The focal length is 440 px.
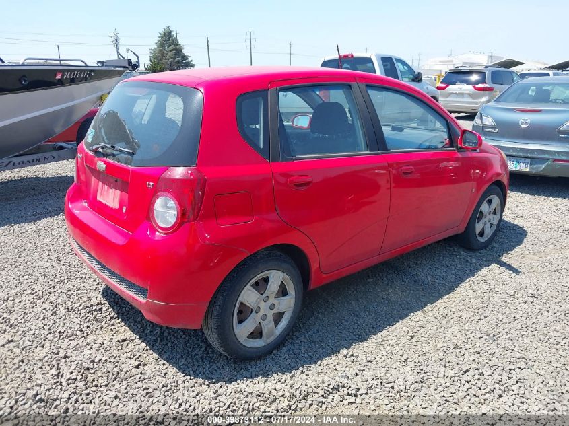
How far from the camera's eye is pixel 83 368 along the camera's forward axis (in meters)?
2.69

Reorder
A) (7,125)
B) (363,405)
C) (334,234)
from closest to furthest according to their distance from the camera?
(363,405) → (334,234) → (7,125)

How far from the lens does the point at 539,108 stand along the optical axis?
6.52 metres

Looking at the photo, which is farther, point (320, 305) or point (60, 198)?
point (60, 198)

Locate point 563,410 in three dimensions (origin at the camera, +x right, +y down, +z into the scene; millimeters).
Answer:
(1548, 1093, 2453)

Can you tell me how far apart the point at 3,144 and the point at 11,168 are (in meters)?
0.46

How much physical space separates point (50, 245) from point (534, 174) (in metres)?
6.29

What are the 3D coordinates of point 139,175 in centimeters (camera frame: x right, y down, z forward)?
(-82, -21, 251)

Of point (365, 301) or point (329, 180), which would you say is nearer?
point (329, 180)

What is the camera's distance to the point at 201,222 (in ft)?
7.75

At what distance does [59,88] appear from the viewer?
6.62 metres

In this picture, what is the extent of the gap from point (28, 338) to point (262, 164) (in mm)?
1972

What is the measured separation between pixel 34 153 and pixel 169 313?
18.9 ft

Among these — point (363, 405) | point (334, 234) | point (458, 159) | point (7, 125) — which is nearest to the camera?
point (363, 405)

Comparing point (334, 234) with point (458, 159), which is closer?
point (334, 234)

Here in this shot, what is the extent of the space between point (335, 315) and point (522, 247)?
250cm

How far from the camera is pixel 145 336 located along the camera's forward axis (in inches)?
119

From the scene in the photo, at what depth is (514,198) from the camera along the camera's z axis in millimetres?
6340

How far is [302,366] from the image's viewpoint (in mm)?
2775

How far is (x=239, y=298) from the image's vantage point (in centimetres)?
262

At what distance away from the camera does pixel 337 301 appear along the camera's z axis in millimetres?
3539

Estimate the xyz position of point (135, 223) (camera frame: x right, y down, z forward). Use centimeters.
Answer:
(-86, 6, 254)

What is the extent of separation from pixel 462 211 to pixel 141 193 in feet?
9.78
